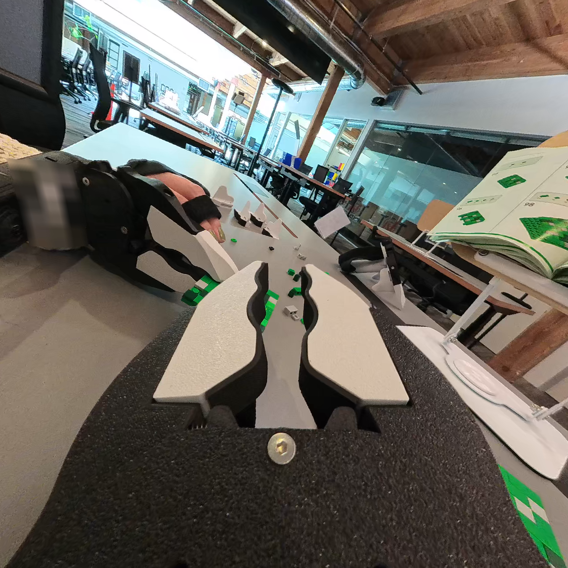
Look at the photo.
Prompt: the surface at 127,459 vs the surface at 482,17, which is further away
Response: the surface at 482,17

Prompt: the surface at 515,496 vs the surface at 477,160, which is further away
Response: the surface at 477,160

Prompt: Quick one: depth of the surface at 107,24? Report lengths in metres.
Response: 4.7 meters

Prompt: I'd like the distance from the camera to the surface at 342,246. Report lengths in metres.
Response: 4.7 meters

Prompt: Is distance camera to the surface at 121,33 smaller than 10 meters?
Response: yep

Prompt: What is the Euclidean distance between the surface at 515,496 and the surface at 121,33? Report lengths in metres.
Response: 7.8 meters

